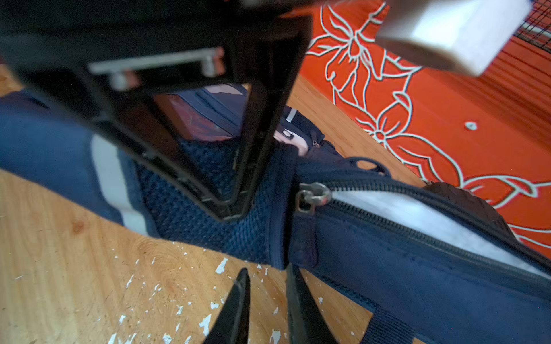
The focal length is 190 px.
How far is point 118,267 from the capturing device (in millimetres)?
220

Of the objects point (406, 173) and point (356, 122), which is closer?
point (406, 173)

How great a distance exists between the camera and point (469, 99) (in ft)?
1.28

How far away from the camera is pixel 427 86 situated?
43.1 centimetres

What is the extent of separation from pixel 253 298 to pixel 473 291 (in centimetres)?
20.4

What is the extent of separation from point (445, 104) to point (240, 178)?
21.09 inches

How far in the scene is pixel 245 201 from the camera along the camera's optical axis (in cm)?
9.8

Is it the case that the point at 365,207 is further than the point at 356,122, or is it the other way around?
the point at 356,122

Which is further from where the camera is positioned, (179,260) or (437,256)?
(179,260)

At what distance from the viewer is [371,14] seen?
45.9 centimetres

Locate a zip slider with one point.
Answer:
(313,196)

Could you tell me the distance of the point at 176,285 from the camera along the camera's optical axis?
22.4 centimetres

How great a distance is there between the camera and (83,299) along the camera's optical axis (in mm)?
197

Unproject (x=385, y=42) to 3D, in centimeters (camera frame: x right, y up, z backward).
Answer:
(4.3, 4.3, -7.1)

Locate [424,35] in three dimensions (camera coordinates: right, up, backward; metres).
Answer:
(0.049, 0.039, -0.061)

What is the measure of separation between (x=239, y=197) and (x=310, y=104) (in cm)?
49.0

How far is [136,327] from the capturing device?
196 mm

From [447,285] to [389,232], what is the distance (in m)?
0.05
